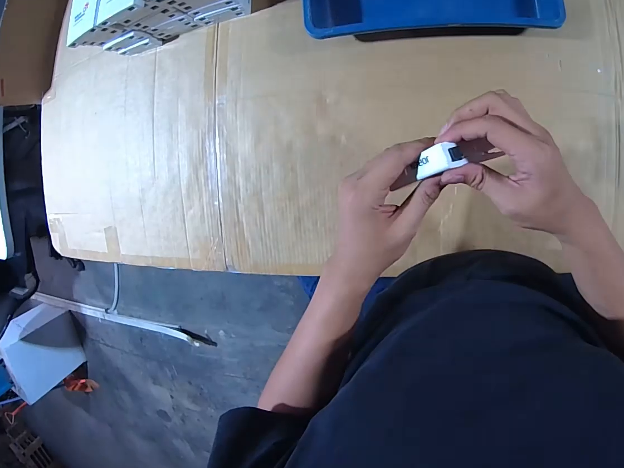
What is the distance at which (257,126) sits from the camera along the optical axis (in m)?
0.49

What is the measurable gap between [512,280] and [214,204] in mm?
442

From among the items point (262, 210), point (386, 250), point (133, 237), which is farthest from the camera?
point (133, 237)

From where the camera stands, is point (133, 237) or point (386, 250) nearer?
point (386, 250)

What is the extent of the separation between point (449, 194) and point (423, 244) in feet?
0.26

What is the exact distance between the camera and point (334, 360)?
1.219ft

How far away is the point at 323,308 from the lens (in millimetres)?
354

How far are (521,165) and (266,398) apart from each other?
38.9 centimetres

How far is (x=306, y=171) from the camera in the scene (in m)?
0.48

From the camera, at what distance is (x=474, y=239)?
0.43 metres

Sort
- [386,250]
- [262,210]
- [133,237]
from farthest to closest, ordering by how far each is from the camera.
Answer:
[133,237], [262,210], [386,250]

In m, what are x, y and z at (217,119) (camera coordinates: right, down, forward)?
(-0.155, -0.173, 0.503)

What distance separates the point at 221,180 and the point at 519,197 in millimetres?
427

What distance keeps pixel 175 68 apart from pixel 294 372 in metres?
0.50

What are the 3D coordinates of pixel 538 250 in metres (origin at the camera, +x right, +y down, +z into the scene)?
(0.313, 0.027, 0.404)

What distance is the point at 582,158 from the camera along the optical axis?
1.197 ft

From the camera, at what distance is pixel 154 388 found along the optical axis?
1798 millimetres

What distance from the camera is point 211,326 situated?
4.982 ft

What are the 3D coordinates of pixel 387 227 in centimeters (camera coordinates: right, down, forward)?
(6.6, -0.6, 29.7)

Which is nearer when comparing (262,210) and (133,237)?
(262,210)

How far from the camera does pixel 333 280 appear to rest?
1.133 ft

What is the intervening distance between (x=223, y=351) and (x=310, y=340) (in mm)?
1321
